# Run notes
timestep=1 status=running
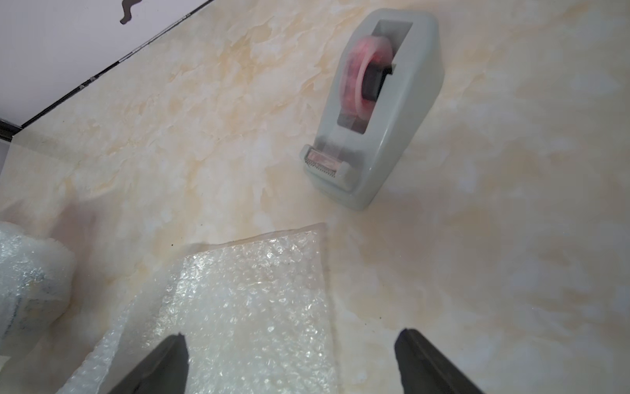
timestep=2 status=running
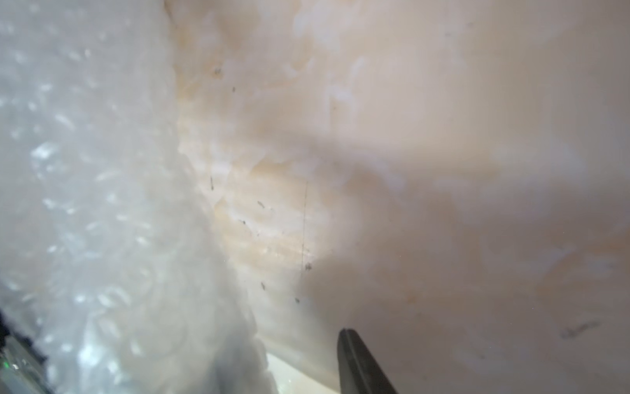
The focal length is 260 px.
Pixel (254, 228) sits 11.9 centimetres from the camera.
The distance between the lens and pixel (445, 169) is 8.8 centimetres.
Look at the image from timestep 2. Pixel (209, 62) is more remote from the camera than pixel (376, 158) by 2.2 centimetres.
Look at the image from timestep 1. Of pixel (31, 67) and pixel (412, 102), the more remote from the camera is pixel (31, 67).
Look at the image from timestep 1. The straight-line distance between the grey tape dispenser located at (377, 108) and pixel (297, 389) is 18.6 centimetres.
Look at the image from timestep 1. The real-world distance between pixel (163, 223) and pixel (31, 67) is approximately 49.1 centimetres.
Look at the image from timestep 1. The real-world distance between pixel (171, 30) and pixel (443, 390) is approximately 52.5 centimetres.
